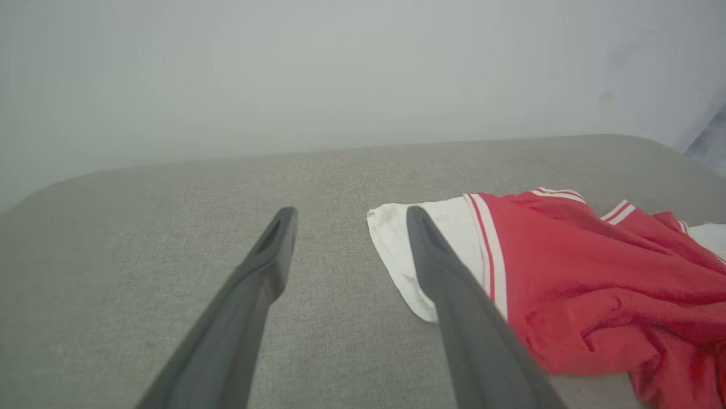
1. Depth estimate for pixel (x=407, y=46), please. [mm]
Roughly 502 mm.
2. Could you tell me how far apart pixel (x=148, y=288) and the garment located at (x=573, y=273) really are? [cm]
36.7 cm
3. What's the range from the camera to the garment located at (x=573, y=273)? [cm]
The garment located at (x=573, y=273) sits about 23.5 cm away.
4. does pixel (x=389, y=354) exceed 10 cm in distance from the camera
Yep.
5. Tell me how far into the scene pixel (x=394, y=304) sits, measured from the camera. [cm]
22.7 cm.
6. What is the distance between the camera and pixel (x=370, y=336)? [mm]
Somewhere near 207 mm.
